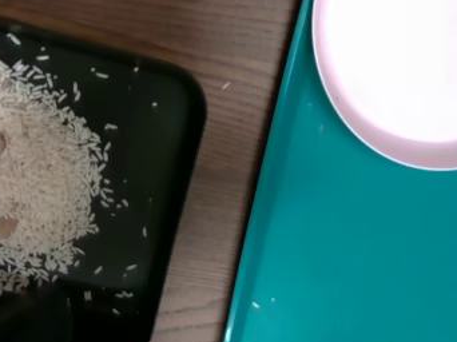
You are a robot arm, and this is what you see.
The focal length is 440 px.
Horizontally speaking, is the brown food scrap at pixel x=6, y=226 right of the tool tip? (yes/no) no
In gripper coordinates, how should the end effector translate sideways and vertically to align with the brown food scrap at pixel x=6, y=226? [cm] left by 16.9; down by 8.5
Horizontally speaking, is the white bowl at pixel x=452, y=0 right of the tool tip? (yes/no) yes
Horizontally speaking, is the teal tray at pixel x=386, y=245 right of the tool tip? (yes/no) yes
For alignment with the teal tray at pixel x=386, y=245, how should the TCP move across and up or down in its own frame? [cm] right by 7.9; down by 12.8
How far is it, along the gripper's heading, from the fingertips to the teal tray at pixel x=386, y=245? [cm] 18.7
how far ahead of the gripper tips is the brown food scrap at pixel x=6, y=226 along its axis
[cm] 14.9
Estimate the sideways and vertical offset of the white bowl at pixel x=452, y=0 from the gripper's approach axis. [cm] right by 11.4; up by 3.8
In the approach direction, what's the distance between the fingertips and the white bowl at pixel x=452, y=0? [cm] 23.0
